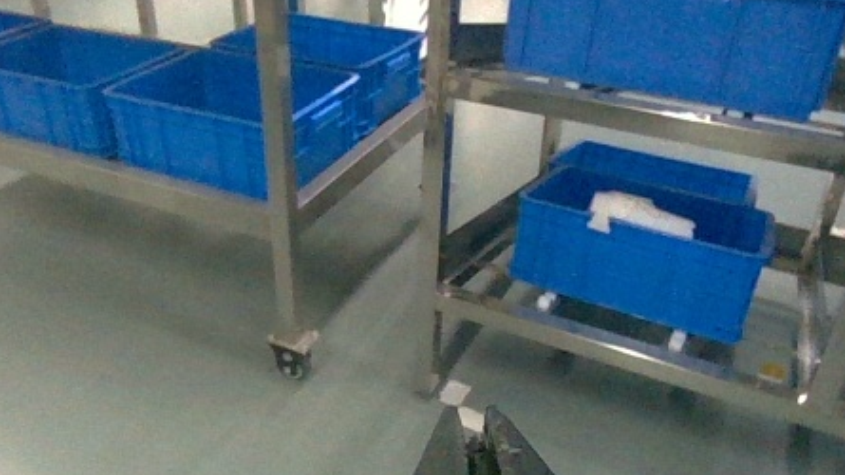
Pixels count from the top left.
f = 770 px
Input: in this photo, which way does the dark blue crate at <680, 284> have to slide to end up at the blue box at <346, 46>: right or left? Answer in JSON.
Output: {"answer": "left"}
Input: If the dark blue crate at <680, 284> were pushed to the blue box at <346, 46>, would it move closer to the viewer or farther from the viewer? Answer in JSON.
Output: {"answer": "farther"}
Input: Is the dark blue crate at <680, 284> too broad to fit between fingers with a 20 cm opening? Answer in JSON.
Output: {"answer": true}
Input: with the dark blue crate at <680, 284> as reference, is the blue box at <346, 46> up or down in the image
Answer in JSON.
Output: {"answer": "up"}
